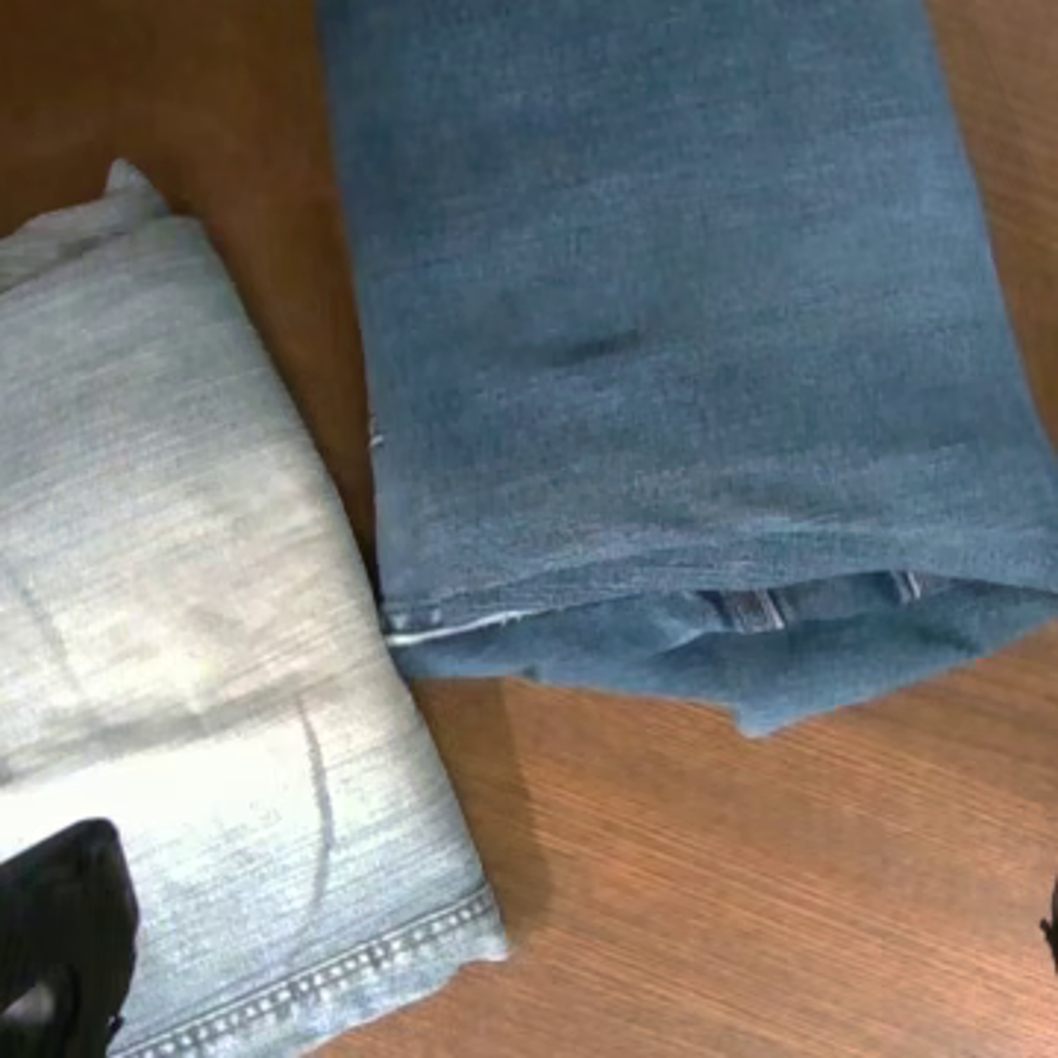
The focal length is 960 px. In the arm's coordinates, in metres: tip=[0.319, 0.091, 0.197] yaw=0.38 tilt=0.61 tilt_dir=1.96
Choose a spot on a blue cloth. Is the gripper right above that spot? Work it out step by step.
Blue cloth: at (727, 504)
Spot straight below the gripper: (603, 739)
Offset right in the picture ≈ 0.032 m
Offset up in the picture ≈ 0.064 m
Picture right, in the arm's axes = (cos(yaw), sin(yaw)) = (cos(0.38), sin(0.38)) = (0.929, 0.371)
Picture up, in the arm's axes = (-sin(yaw), cos(yaw)) = (-0.371, 0.929)
Move = offset right · picture right + offset up · picture up = 0.032 · (0.929, 0.371) + 0.064 · (-0.371, 0.929) = (0.006, 0.071) m
Target = tip + move = (0.319, 0.091) + (0.006, 0.071) = (0.325, 0.162) m
Length of the move = √(0.006² + 0.071²) = 0.071 m
Lined up (within 0.02 m)? 0.071 ≥ 0.02, so no
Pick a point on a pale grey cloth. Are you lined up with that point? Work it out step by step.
Pale grey cloth: at (74, 618)
Spot straight below the gripper: (603, 739)
Offset right in the picture ≈ -0.147 m
Offset up in the picture ≈ 0.034 m
Picture right, in the arm's axes = (cos(yaw), sin(yaw)) = (cos(0.38), sin(0.38)) = (0.929, 0.371)
Picture up, in the arm's axes = (-sin(yaw), cos(yaw)) = (-0.371, 0.929)
Move = offset right · picture right + offset up · picture up = -0.147 · (0.929, 0.371) + 0.034 · (-0.371, 0.929) = (-0.149, -0.023) m
Target = tip + move = (0.319, 0.091) + (-0.149, -0.023) = (0.170, 0.068) m
Length of the move = √((-0.149)² + (-0.023)²) = 0.151 m
Lined up (within 0.02 m)? 0.151 ≥ 0.02, so no
